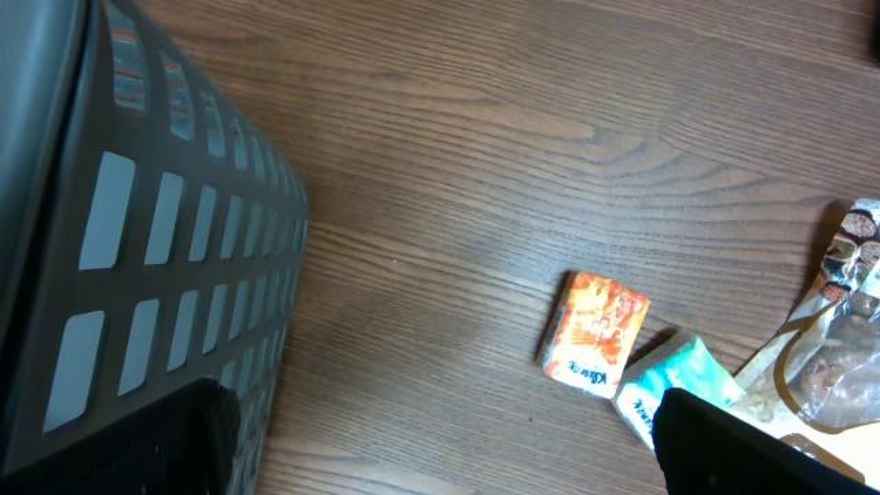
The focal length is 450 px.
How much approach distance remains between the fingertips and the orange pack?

Approx. 7.3 inches

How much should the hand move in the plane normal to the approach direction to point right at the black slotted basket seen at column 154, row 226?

Left 3.1 inches, up 1.0 inches

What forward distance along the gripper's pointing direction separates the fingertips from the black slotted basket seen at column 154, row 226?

Approx. 1.6 inches

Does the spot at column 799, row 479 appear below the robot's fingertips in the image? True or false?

True

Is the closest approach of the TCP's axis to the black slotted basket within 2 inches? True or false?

False

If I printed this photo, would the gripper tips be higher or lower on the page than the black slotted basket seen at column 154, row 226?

Lower

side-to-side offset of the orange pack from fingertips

Right 4.3 inches

